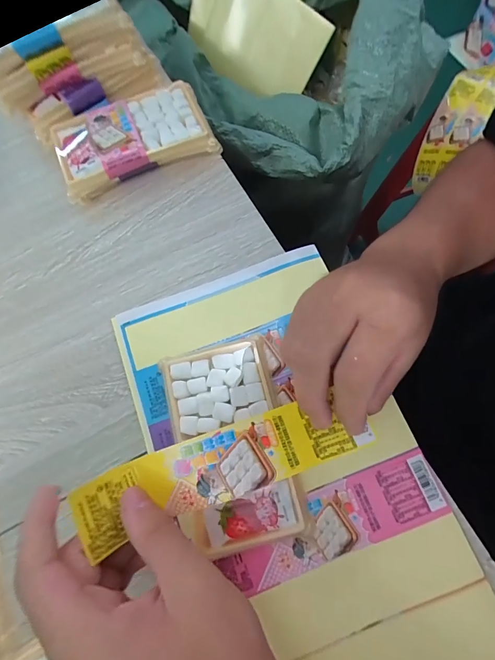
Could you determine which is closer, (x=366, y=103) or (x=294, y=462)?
(x=294, y=462)

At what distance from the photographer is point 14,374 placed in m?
0.260

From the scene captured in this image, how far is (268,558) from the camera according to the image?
21.7 cm

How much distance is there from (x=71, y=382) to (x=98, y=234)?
130mm

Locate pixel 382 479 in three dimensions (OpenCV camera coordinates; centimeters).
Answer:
(9.0, 10.0, 22.4)

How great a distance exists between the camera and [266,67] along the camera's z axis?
77.6 centimetres

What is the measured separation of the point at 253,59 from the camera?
28.95 inches

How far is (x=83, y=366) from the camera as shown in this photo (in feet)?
0.851

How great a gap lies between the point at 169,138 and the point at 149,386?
0.215 metres

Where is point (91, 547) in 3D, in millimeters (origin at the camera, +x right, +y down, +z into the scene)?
(-78, 108, 167)

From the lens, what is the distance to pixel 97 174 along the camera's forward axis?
284 millimetres

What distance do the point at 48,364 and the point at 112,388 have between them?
2.21 inches

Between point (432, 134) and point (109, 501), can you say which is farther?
point (432, 134)

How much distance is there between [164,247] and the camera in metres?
0.288

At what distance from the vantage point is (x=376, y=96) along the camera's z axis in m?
0.377

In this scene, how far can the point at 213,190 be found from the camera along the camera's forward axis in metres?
0.305

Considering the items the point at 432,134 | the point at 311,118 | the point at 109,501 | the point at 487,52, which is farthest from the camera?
the point at 487,52

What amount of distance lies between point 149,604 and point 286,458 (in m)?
0.091

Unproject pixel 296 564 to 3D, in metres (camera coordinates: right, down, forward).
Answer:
(0.031, 0.150, 0.215)

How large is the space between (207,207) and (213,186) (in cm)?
2.4

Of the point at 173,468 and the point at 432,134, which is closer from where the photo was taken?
the point at 173,468

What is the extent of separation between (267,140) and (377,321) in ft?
1.071

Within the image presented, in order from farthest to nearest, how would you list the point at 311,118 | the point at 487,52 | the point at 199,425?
the point at 487,52, the point at 311,118, the point at 199,425
